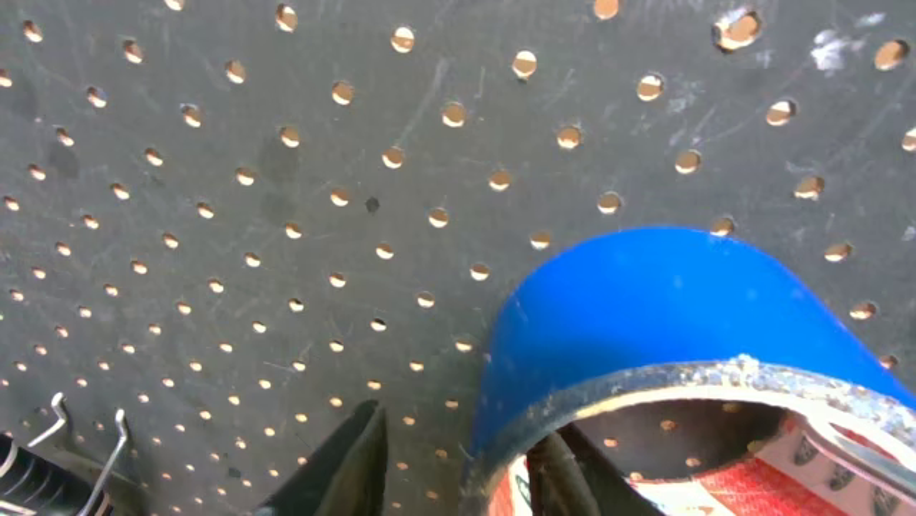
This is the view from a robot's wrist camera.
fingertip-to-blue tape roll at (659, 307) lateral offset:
Right by 3.3 centimetres
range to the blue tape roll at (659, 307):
7.7 centimetres
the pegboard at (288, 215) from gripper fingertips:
6.6 centimetres
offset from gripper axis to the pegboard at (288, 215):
Left by 4.5 centimetres, up by 2.7 centimetres
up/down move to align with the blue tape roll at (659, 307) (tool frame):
Up by 3.1 centimetres
